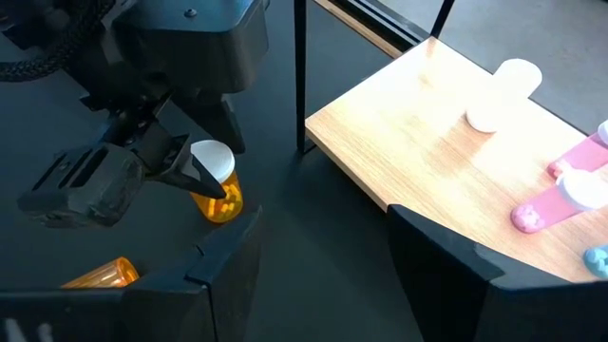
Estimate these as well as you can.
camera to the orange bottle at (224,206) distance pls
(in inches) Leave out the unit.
10.8
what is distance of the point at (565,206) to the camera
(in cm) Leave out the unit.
20.0
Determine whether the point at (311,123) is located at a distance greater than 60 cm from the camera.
No.
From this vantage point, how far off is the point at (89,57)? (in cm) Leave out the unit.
14.3
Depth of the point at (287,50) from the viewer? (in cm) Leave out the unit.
40.9
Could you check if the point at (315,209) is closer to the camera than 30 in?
Yes.
